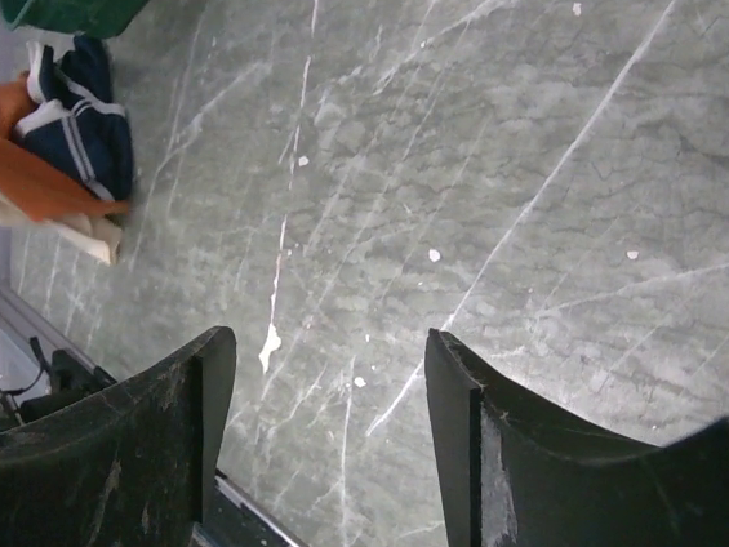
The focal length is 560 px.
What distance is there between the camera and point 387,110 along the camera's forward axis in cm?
31.0

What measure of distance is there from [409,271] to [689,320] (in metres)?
0.137

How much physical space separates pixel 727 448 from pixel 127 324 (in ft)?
1.805

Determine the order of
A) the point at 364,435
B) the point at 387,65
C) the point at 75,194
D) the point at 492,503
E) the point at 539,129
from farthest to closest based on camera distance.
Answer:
1. the point at 75,194
2. the point at 364,435
3. the point at 387,65
4. the point at 539,129
5. the point at 492,503

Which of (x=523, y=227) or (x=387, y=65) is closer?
(x=523, y=227)

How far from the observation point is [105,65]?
0.501 meters

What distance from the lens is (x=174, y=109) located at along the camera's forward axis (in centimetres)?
44.2

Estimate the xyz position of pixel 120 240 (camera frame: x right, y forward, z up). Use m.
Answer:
(-0.229, 0.518, 0.031)

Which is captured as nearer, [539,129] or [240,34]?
[539,129]

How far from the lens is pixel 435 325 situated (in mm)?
303

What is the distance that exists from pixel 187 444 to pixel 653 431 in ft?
0.675

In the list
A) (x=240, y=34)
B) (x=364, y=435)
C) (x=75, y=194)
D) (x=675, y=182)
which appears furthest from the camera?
(x=75, y=194)

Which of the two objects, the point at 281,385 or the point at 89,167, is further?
the point at 89,167

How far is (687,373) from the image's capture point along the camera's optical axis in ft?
0.746

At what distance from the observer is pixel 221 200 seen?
1.358ft

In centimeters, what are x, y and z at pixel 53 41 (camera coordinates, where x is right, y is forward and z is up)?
(-32.8, 57.5, 24.4)

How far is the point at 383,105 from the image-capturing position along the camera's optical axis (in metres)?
0.312

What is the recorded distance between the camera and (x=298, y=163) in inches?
14.09

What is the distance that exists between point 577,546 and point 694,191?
0.203 m

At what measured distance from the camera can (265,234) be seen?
385 millimetres

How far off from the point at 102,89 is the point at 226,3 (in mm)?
184

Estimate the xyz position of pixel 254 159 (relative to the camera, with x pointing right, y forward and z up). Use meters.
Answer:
(-0.076, 0.385, 0.079)

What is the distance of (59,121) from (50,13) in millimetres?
85
